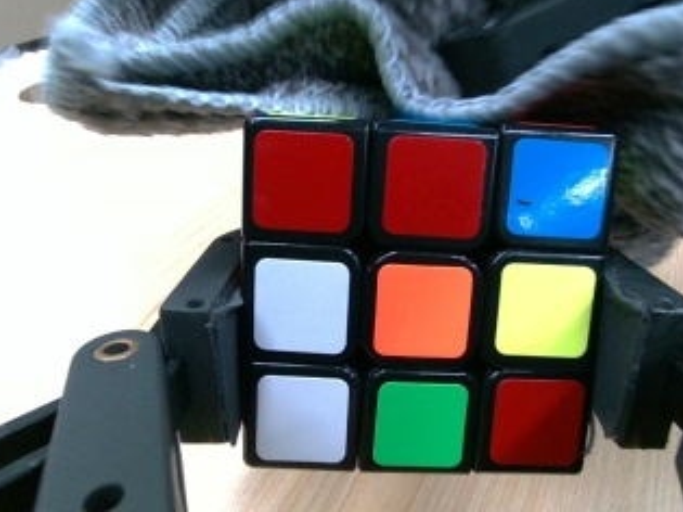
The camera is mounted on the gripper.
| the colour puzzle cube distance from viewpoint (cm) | 8 |
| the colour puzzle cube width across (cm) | 6 |
